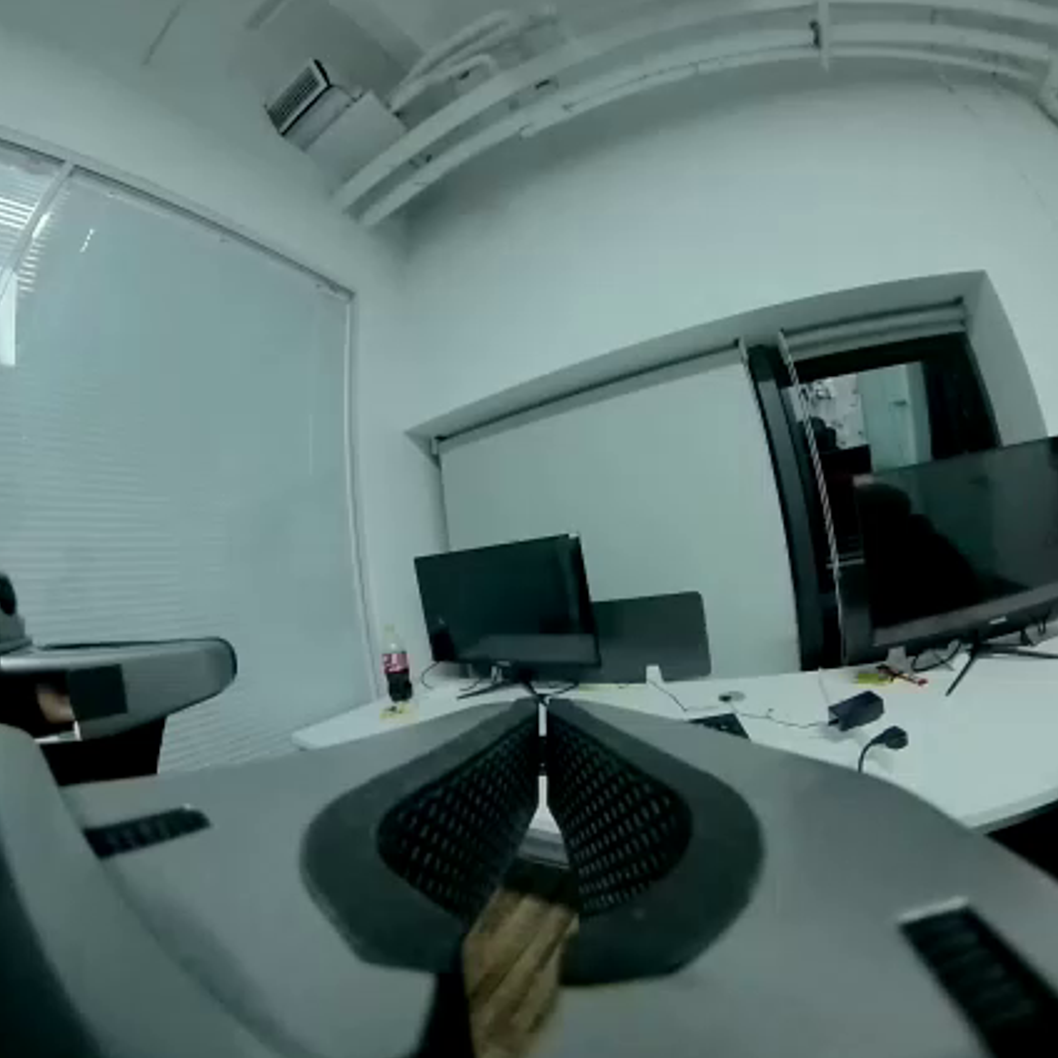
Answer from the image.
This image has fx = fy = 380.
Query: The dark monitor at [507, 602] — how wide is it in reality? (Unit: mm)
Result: ~381 mm
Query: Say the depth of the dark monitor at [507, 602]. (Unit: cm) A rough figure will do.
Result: ~110 cm
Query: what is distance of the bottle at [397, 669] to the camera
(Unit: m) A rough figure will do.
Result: ~1.17 m
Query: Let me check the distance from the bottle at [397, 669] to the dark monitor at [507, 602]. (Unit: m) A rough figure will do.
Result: ~0.47 m
